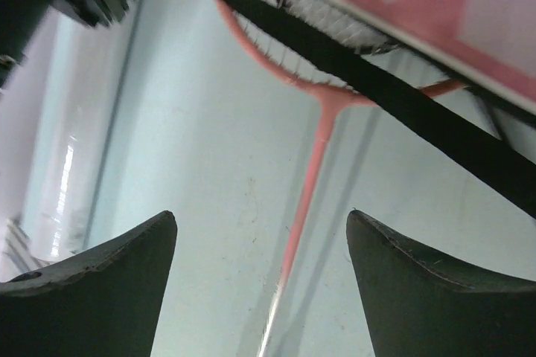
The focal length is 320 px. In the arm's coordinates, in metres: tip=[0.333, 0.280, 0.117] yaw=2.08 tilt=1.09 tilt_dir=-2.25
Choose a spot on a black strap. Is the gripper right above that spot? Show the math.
Black strap: at (395, 97)
Where the gripper would land: (349, 212)
Gap right in the picture ≈ 0.055 m
Gap up in the picture ≈ 0.057 m
Picture right, in the arm's axes = (cos(yaw), sin(yaw)) = (cos(2.08), sin(2.08)) = (-0.487, 0.873)
Picture up, in the arm's axes = (-sin(yaw), cos(yaw)) = (-0.873, -0.487)
Move = gap right · picture right + gap up · picture up = 0.055 · (-0.487, 0.873) + 0.057 · (-0.873, -0.487) = (-0.077, 0.020) m
Goal = tip + move = (0.333, 0.280) + (-0.077, 0.020) = (0.256, 0.300) m
Distance to move = √((-0.077)² + 0.020²) = 0.080 m
Lined up (within 0.02 m)? 0.080 ≥ 0.02, so no
